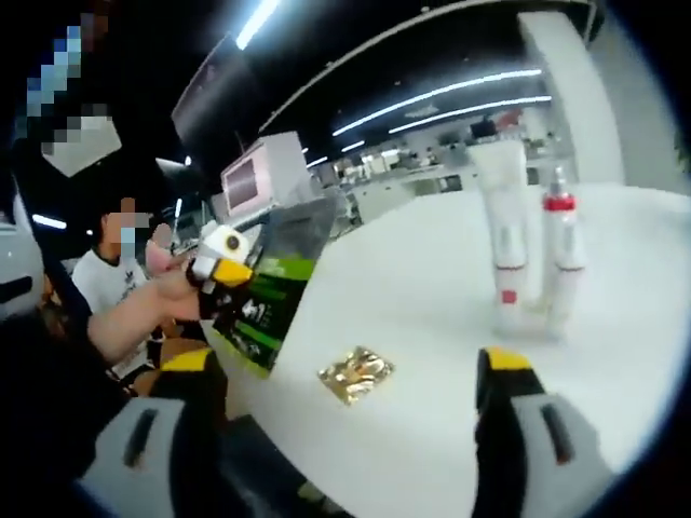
Q1. Looking from the camera, how much further away is the spot at (438,154) than the spot at (294,101)?
A1. approximately 72.0 cm

Q2. As seen in the photo, which lies farther from the camera: the spot at (388,416) or the spot at (320,284)?
A2. the spot at (320,284)

Q3. does the spot at (463,237) sit further than 100 cm away from the lens
A3. no

Q4. How much farther off is the spot at (181,204) than the spot at (301,434)?
A4. approximately 399.8 cm

Q5. Between the spot at (181,204) and the spot at (463,237), how far is it?
A5. approximately 556.6 cm

